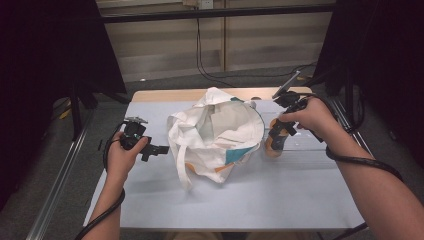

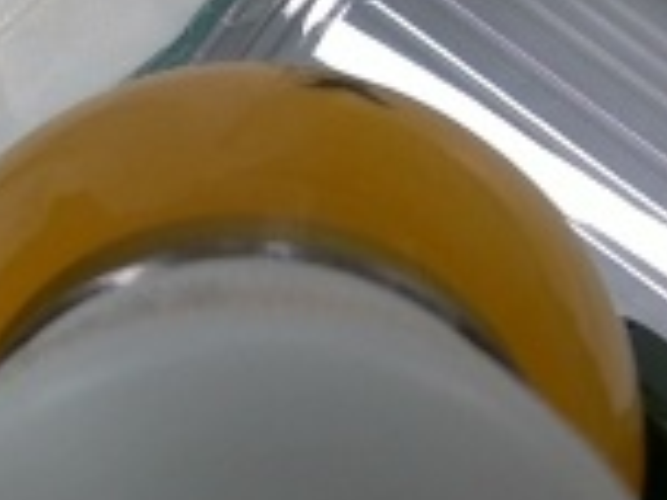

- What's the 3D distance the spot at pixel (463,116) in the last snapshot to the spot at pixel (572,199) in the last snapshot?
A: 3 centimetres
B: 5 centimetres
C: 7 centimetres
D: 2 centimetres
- A: 3 centimetres
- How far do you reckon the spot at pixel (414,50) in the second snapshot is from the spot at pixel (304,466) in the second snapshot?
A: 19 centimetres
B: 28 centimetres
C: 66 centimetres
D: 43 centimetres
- A: 19 centimetres
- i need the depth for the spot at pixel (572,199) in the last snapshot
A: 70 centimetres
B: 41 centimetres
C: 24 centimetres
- C: 24 centimetres
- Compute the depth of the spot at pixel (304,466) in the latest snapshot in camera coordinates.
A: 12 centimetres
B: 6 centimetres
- B: 6 centimetres
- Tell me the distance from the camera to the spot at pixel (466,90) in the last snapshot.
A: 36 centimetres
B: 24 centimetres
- B: 24 centimetres
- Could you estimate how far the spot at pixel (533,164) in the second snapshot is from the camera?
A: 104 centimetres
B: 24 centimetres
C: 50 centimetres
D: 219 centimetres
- B: 24 centimetres
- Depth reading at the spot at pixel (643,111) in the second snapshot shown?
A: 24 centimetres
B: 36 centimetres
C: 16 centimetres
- A: 24 centimetres
